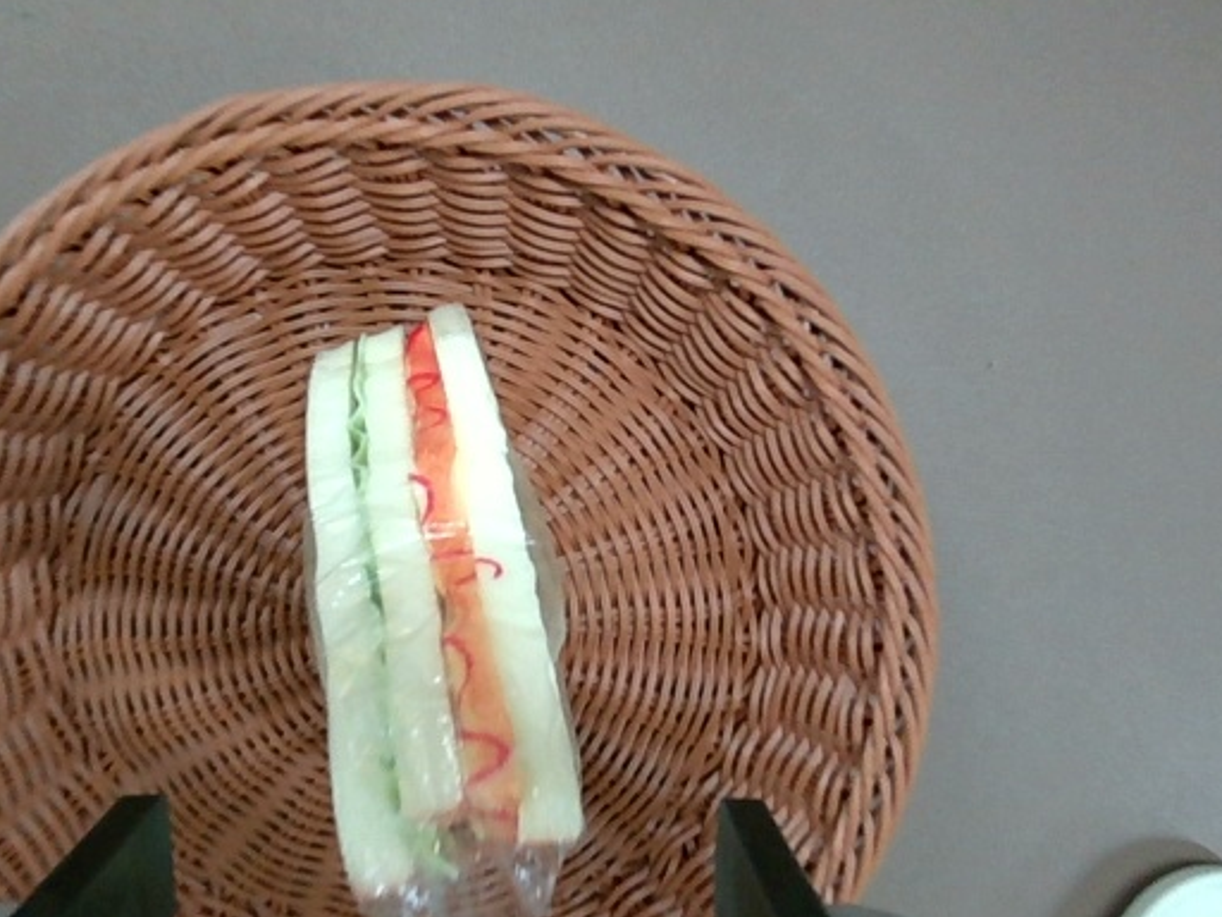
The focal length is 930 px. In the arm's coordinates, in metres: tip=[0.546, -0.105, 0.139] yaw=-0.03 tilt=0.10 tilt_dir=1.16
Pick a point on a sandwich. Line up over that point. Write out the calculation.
Sandwich: pixel (433, 612)
Spot straight below the gripper: (453, 777)
Gap right in the picture ≈ -0.005 m
Gap up in the picture ≈ 0.029 m
Picture right, in the arm's axes = (cos(yaw), sin(yaw)) = (cos(-0.03), sin(-0.03)) = (1.000, -0.030)
Picture up, in the arm's axes = (-sin(yaw), cos(yaw)) = (0.030, 1.000)
Move = gap right · picture right + gap up · picture up = -0.005 · (1.000, -0.030) + 0.029 · (0.030, 1.000) = (-0.004, 0.029) m
Goal = tip + move = (0.546, -0.105) + (-0.004, 0.029) = (0.542, -0.076) m
Length of the move = √((-0.004)² + 0.029²) = 0.029 m
Lined up to begin with (within 0.02 m)? 0.029 ≥ 0.02, so no
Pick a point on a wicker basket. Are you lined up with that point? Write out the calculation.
Wicker basket: pixel (10, 531)
Spot straight below the gripper: (453, 777)
Gap right in the picture ≈ -0.133 m
Gap up in the picture ≈ 0.041 m
Picture right, in the arm's axes = (cos(yaw), sin(yaw)) = (cos(-0.03), sin(-0.03)) = (1.000, -0.030)
Picture up, in the arm's axes = (-sin(yaw), cos(yaw)) = (0.030, 1.000)
Move = gap right · picture right + gap up · picture up = -0.133 · (1.000, -0.030) + 0.041 · (0.030, 1.000) = (-0.132, 0.045) m
Goal = tip + move = (0.546, -0.105) + (-0.132, 0.045) = (0.414, -0.060) m
Length of the move = √((-0.132)² + 0.045²) = 0.139 m
Lined up (within 0.02 m)? 0.139 ≥ 0.02, so no
